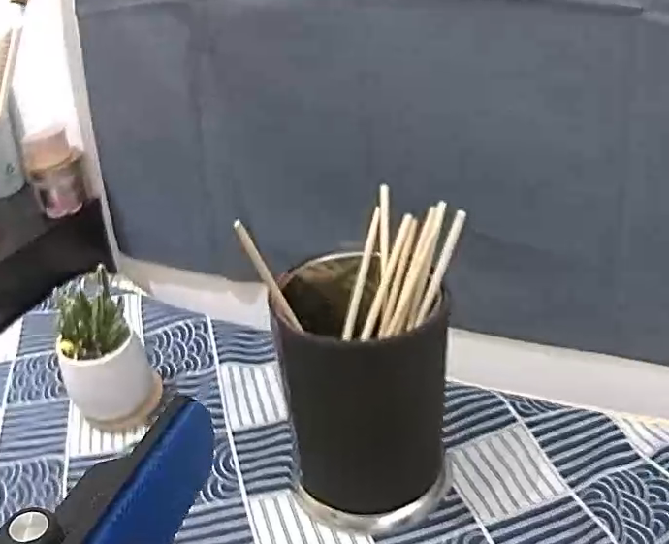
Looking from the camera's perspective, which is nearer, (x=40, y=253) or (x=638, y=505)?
(x=638, y=505)

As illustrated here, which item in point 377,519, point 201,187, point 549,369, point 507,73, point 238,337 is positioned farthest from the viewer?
point 201,187

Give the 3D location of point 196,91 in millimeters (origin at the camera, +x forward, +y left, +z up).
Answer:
(558, 140, 173)

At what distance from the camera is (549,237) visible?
46.3cm

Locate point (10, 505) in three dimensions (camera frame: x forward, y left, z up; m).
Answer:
(0.397, 0.263, -0.183)

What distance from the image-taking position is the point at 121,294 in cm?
64.5

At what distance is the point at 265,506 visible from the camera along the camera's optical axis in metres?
0.40

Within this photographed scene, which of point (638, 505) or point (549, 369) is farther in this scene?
point (549, 369)

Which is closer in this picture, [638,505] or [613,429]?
[638,505]

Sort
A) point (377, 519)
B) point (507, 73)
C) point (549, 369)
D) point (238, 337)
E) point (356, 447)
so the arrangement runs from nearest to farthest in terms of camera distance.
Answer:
point (356, 447) → point (377, 519) → point (507, 73) → point (549, 369) → point (238, 337)

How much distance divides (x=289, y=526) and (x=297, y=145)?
12.68 inches

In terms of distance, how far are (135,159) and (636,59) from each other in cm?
52.3

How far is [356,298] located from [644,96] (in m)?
0.25

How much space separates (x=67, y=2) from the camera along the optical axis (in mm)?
593

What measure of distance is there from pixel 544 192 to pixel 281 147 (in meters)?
0.24

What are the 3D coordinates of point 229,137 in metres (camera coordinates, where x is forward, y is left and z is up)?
(0.565, 0.104, 0.128)

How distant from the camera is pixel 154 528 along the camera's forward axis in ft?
0.31

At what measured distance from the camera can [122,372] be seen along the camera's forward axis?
0.45 meters

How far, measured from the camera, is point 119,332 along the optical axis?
17.93 inches

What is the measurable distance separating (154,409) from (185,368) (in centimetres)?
6.0

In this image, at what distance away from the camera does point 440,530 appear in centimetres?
37.4

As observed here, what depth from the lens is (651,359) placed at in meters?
0.48

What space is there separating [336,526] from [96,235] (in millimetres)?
501
